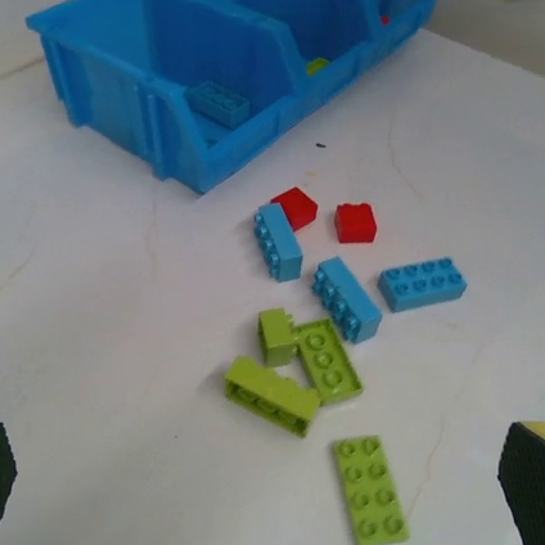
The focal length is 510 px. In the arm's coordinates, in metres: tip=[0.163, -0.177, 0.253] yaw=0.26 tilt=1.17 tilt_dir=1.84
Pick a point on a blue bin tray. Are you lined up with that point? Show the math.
Blue bin tray: pixel (130, 93)
Spot straight below the gripper: below the image
Offset right in the image ≈ -0.108 m
Offset up in the image ≈ 0.375 m
Image right, in the arm's axes = (cos(yaw), sin(yaw)) = (cos(0.26), sin(0.26)) = (0.966, 0.257)
Image up, in the arm's axes = (-sin(yaw), cos(yaw)) = (-0.257, 0.966)
Move = offset right × image right + offset up × image up = -0.108 × (0.966, 0.257) + 0.375 × (-0.257, 0.966) = (-0.201, 0.334) m
Goal = tip + move = (0.163, -0.177) + (-0.201, 0.334) = (-0.038, 0.157) m
Distance to move = √((-0.201)² + 0.334²) = 0.390 m
Lined up (within 0.02 m)? 0.390 ≥ 0.02, so no
